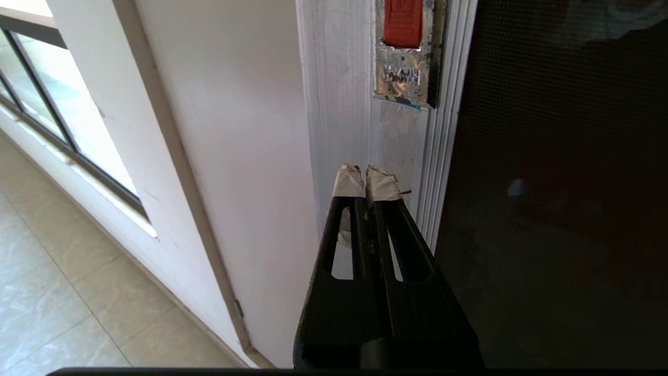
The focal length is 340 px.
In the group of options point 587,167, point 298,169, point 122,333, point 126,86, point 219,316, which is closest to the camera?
point 587,167

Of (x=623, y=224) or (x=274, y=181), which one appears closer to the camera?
(x=623, y=224)

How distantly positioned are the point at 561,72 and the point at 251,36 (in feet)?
1.209

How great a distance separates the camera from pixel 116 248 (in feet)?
6.289

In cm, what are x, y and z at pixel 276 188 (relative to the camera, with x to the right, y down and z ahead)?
(-10.5, -0.3, 59.8)

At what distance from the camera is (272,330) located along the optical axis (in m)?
1.029

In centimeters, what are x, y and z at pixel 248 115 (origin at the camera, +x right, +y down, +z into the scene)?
(-13.9, -11.9, 53.8)

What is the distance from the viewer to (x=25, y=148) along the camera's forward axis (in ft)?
8.027

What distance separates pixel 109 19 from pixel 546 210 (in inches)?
30.75

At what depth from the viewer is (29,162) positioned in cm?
253.9

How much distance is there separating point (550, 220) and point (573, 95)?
0.105 meters

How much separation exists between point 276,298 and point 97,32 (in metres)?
0.717

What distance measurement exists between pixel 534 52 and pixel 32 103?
2.660 meters

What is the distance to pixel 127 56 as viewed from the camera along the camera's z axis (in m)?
0.666

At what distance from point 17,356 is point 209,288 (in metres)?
1.079

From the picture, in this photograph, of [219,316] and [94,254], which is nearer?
[219,316]

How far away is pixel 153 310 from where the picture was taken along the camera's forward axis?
1.655 meters

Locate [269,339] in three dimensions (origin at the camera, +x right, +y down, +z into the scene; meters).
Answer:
(-0.216, 0.483, 1.092)

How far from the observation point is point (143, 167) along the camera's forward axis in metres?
0.912

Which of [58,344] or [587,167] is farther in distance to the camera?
[58,344]

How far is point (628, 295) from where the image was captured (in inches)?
10.58

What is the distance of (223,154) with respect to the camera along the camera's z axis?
0.649 m

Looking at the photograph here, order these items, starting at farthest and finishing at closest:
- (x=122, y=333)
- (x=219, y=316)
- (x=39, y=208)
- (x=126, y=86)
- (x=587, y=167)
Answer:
(x=39, y=208) > (x=122, y=333) > (x=219, y=316) > (x=126, y=86) > (x=587, y=167)
